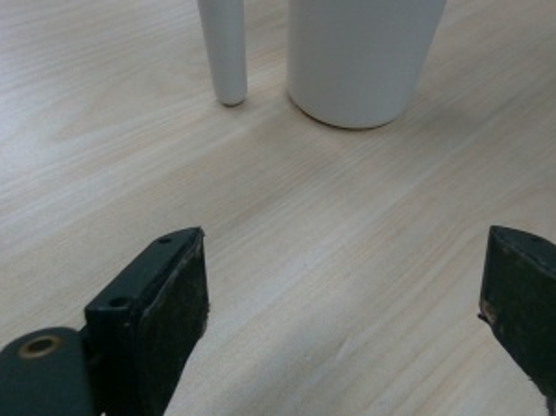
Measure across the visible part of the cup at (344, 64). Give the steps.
Actual size ≈ 6.5 cm
Edge pixels: (289, 64), (422, 64)
Size in the image = 422 - 289 = 133 px
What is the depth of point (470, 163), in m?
0.206
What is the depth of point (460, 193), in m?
0.193
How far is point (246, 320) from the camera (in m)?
0.145
